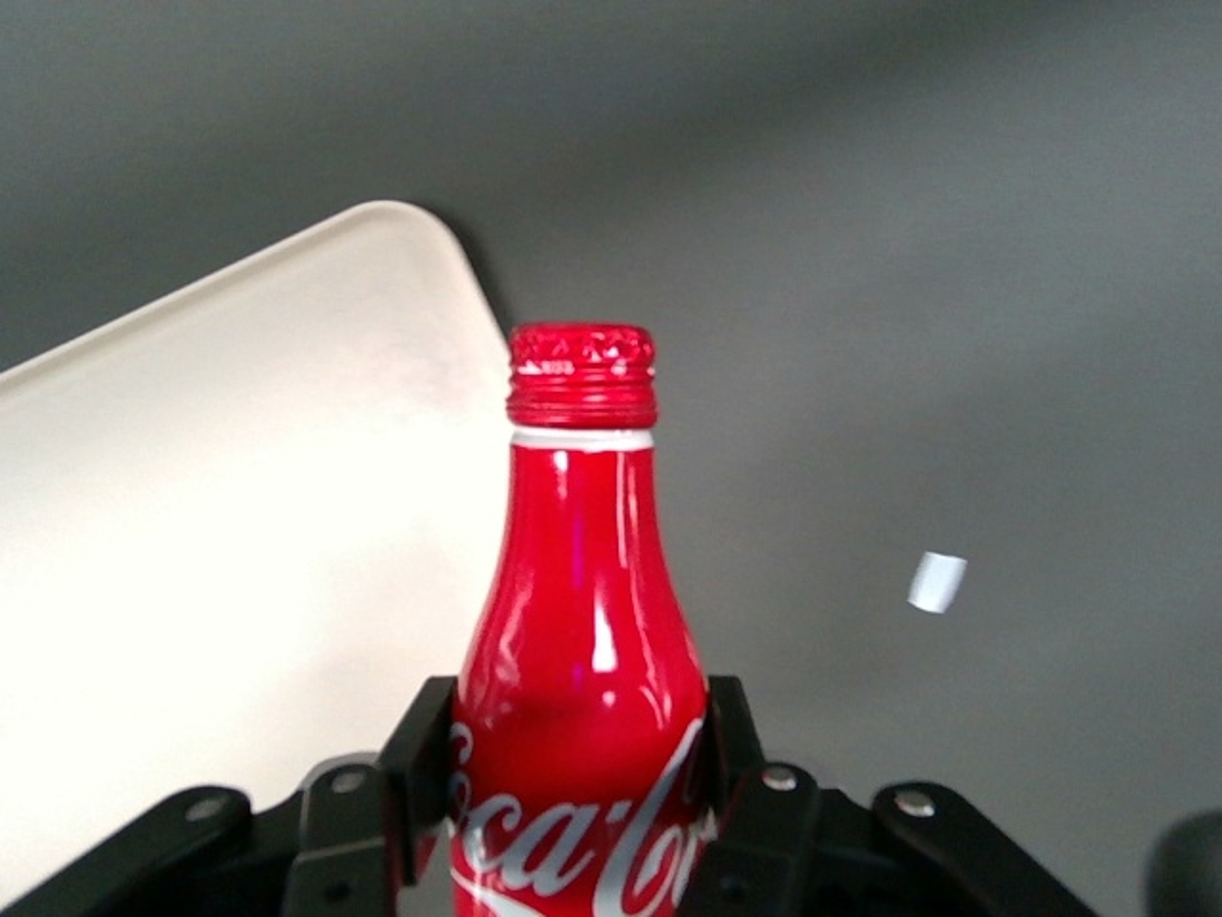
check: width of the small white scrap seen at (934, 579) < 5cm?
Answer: Yes.
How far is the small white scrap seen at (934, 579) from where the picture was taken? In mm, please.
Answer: 363
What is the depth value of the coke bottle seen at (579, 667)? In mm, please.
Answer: 124
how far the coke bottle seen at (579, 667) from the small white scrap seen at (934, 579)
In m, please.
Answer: 0.290
